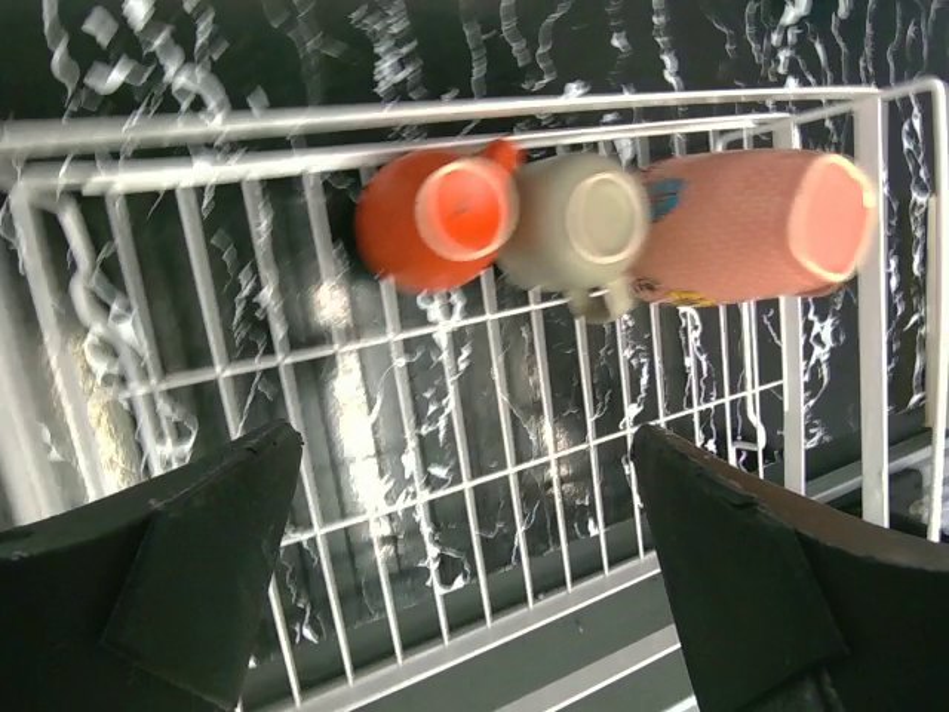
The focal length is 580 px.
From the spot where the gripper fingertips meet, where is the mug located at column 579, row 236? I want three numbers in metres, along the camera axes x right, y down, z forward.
(0.046, -0.073, 0.100)
